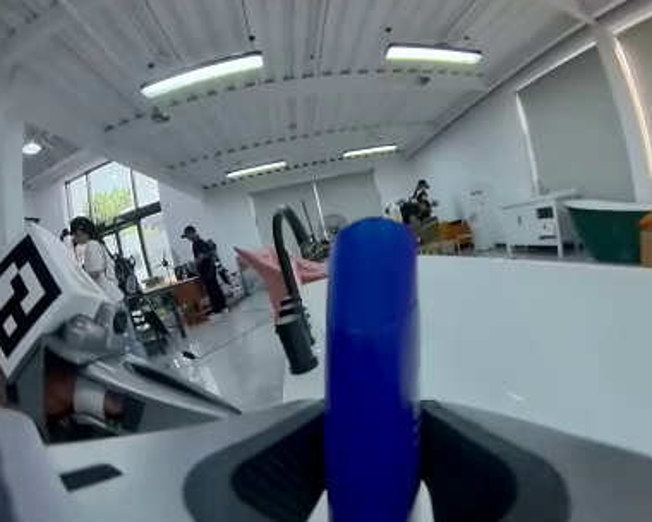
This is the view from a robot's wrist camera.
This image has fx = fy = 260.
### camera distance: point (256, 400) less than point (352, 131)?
Yes.

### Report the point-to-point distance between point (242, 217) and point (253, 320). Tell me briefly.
Estimated: 3.21 meters.

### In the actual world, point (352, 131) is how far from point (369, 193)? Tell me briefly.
It comes to 1.37 meters.

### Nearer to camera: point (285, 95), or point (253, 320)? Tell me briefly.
Point (285, 95).

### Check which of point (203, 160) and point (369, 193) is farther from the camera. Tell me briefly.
Point (369, 193) is the more distant one.

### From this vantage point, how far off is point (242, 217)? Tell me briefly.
About 6.10 meters.

